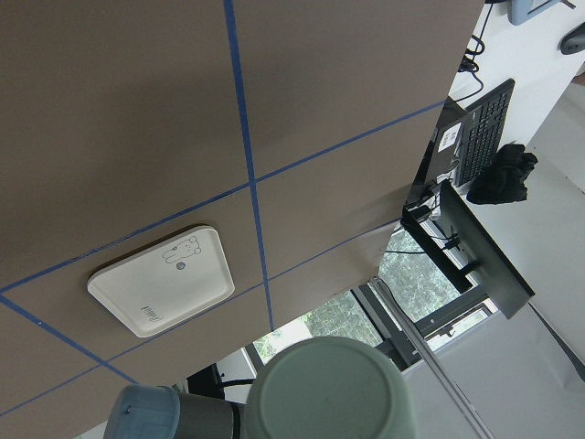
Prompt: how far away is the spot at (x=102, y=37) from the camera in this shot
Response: 394 millimeters.

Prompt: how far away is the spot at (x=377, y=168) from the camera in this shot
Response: 859 millimeters.

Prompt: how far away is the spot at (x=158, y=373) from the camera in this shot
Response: 1152 millimeters.

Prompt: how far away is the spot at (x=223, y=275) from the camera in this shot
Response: 886 millimeters.

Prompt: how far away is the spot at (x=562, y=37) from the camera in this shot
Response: 1039 millimeters.

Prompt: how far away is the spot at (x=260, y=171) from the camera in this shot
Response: 673 millimeters.

